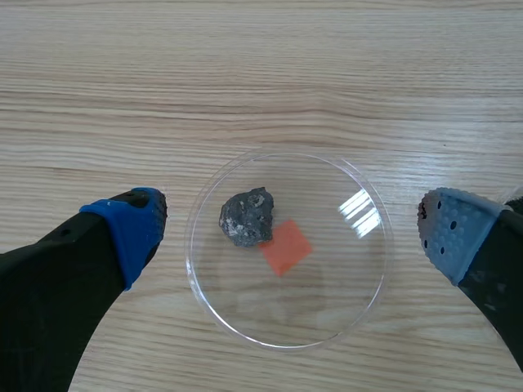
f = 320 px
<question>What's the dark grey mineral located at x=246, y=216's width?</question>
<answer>2.6 cm</answer>
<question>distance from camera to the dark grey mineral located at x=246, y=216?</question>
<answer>15.5 cm</answer>
